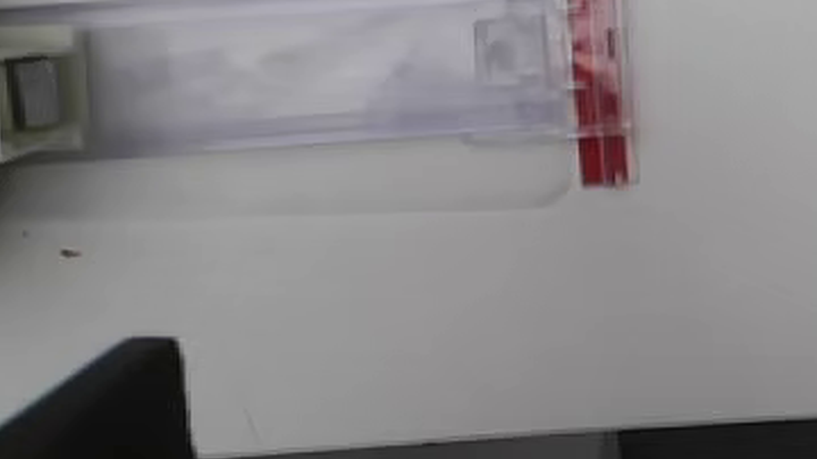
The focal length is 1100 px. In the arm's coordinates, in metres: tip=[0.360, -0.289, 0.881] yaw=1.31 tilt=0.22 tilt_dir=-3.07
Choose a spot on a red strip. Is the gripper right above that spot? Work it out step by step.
Red strip: pixel (600, 103)
Where the gripper would land: (609, 177)
Error right in the image ≈ -0.002 m
Error up in the image ≈ 0.016 m
Image right, in the arm's axes = (cos(yaw), sin(yaw)) = (cos(1.31), sin(1.31)) = (0.258, 0.966)
Image up, in the arm's axes = (-sin(yaw), cos(yaw)) = (-0.966, 0.258)
Move = error right × image right + error up × image up = -0.002 × (0.258, 0.966) + 0.016 × (-0.966, 0.258) = (-0.016, 0.002) m
Goal = tip + move = (0.360, -0.289) + (-0.016, 0.002) = (0.344, -0.287) m
Length of the move = √((-0.016)² + 0.002²) = 0.016 m
Lined up (within 0.02 m)? 0.016 < 0.02, so yes
